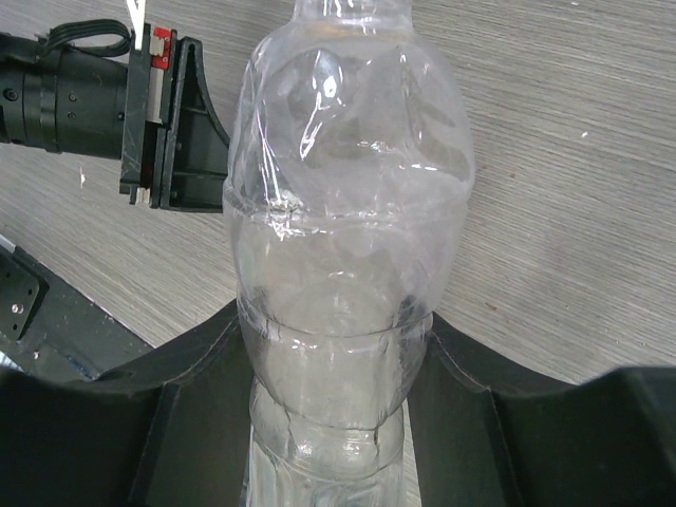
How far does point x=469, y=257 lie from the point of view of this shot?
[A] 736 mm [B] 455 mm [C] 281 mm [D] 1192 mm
[C] 281 mm
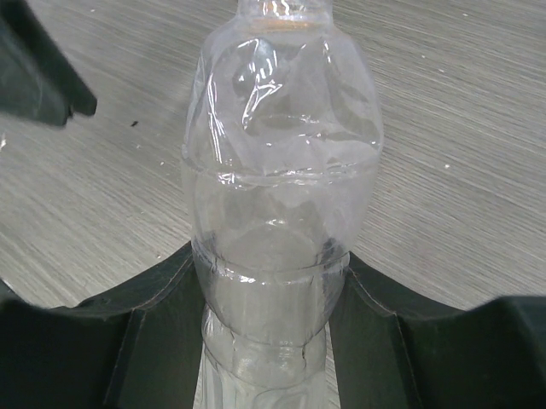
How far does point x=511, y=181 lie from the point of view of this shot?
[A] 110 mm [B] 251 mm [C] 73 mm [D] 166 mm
[B] 251 mm
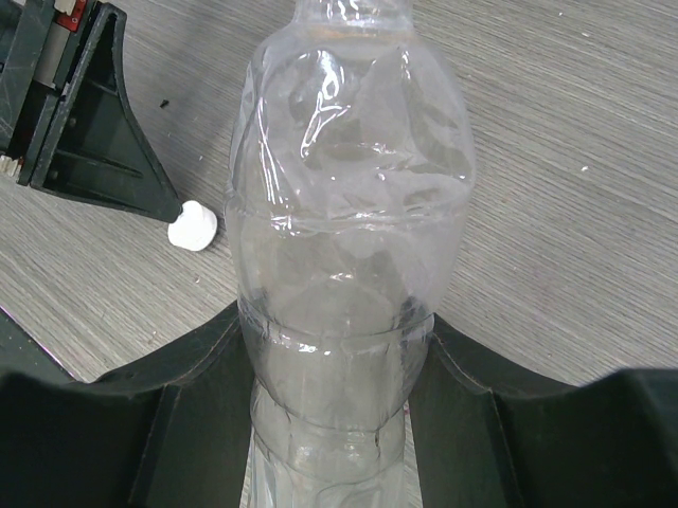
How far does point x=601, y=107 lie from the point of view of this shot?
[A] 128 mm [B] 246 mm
[B] 246 mm
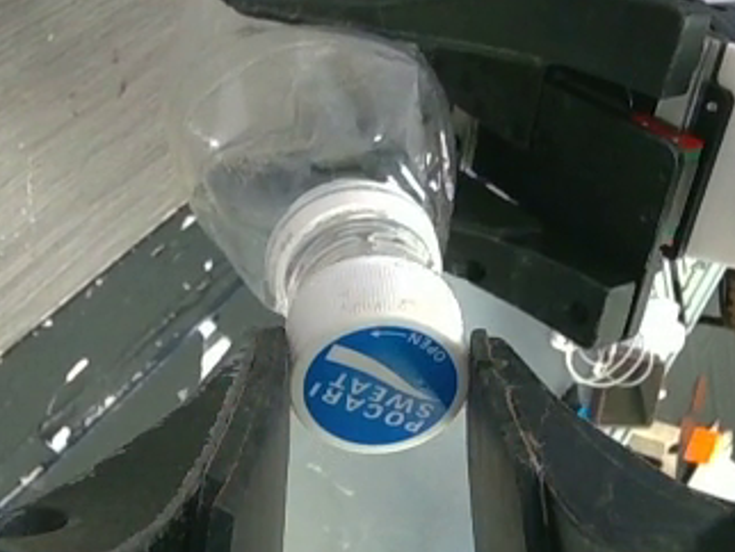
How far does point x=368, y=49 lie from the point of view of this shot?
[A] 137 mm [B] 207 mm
[B] 207 mm
